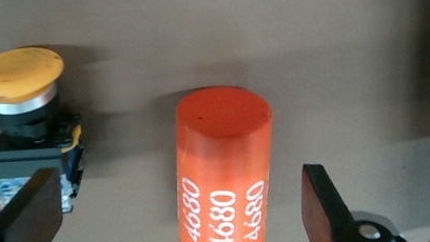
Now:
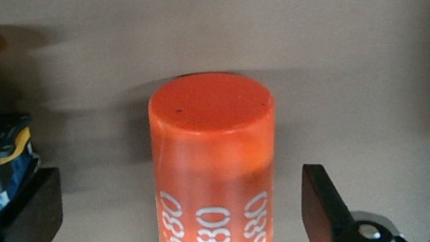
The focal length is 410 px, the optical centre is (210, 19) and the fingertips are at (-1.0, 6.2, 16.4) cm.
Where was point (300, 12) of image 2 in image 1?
[295, 42]
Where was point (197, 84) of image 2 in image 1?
[213, 97]
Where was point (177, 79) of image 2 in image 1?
[197, 91]
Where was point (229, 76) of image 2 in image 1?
[238, 90]
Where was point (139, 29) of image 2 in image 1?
[168, 52]
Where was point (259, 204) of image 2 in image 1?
[258, 190]
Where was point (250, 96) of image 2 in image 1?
[254, 108]
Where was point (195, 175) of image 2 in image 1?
[210, 166]
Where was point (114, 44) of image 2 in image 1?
[148, 62]
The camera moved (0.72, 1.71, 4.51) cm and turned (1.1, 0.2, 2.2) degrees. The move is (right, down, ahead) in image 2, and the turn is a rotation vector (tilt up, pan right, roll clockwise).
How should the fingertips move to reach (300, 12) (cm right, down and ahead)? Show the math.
Same point in image 1: (295, 42)
Lens distortion: small
Corrected for the turn = (295, 42) rotated by (-1.1, -0.2, -2.2) degrees = (295, 47)
Parallax in y = 47 - 12 = 35 px
Pixels from centre = 47 - 19 = 28 px
Depth = (focal length × move down - pixels from centre × move ahead) / parallax = (410 × 1.71 - 28 × 4.51) / 35 = (701.1 - 126.28) / 35 = 574.82 / 35 = 16.4 cm
Right of the camera = (x - centre x) × depth / focal length = (300 - 210) × 16.4 / 410 = 3.6 cm
Down from the camera = (y - centre y) × depth / focal length = (12 - 19) × 16.4 / 410 = -0.3 cm
From the fingertips = (right, down, depth) - fingertips = (3.6, -0.3, 16.4) - (-1.0, 6.2, 16.4) = (4.6, -6.5, 0.0) cm
Would the fingertips close on that exact spot? no
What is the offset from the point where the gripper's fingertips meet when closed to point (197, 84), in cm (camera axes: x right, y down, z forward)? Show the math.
Same point in image 1: (213, 97)
Lens distortion: small
Corrected for the turn = (213, 97) rotated by (-1.1, -0.2, -2.2) degrees = (215, 105)
Parallax in y = 105 - 84 = 21 px
Pixels from centre = 105 - 19 = 86 px
Depth = (focal length × move down - pixels from centre × move ahead) / parallax = (410 × 1.71 - 86 × 4.51) / 21 = (701.1 - 387.86) / 21 = 313.24 / 21 = 14.9 cm
Right of the camera = (x - centre x) × depth / focal length = (197 - 210) × 14.9 / 410 = -0.5 cm
Down from the camera = (y - centre y) × depth / focal length = (84 - 19) × 14.9 / 410 = 2.4 cm
From the fingertips = (right, down, depth) - fingertips = (-0.5, 2.4, 14.9) - (-1.0, 6.2, 16.4) = (0.5, -3.8, -1.5) cm
Would the fingertips close on that exact spot? no
